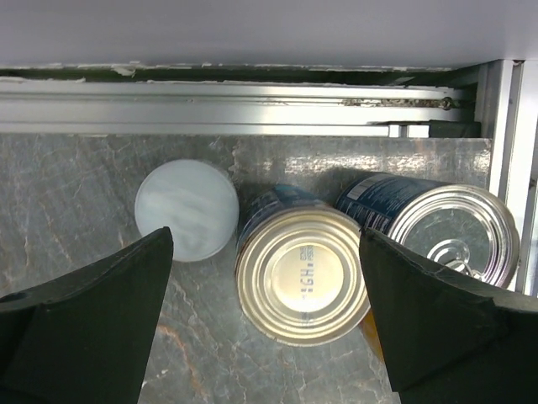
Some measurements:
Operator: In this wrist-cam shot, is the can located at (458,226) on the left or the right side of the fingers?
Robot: right
